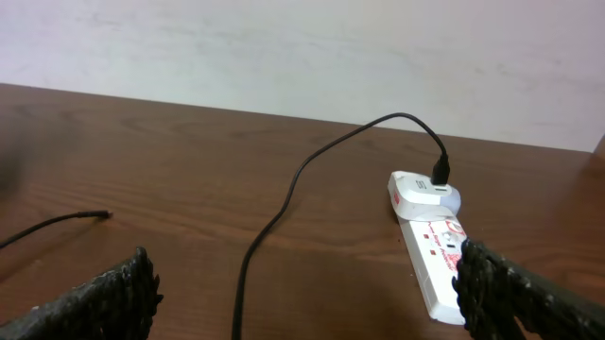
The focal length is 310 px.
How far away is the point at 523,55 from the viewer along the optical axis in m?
0.54

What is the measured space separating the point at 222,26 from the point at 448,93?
17.10 inches

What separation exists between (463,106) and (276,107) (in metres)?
0.36

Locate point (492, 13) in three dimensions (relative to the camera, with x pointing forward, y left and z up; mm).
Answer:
(506, -320, 258)

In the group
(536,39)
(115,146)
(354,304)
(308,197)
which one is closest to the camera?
(354,304)

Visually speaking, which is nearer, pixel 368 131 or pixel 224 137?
pixel 224 137

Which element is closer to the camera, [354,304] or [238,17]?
[354,304]

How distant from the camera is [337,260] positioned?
314 millimetres

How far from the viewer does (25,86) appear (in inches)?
25.05

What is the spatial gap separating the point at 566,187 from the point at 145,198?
2.011 ft

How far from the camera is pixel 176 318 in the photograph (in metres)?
0.25

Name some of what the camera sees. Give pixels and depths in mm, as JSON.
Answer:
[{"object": "strip", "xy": [435, 240], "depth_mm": 322}, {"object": "white wall", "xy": [302, 47], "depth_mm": 550}]

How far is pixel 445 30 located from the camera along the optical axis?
1.714 ft

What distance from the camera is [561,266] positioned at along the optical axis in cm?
33.2

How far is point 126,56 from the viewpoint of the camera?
0.58 m

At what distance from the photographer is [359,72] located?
22.33 inches

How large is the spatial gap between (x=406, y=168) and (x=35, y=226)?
1.552 feet

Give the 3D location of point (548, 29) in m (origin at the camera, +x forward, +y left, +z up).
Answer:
(0.513, -0.421, 0.235)
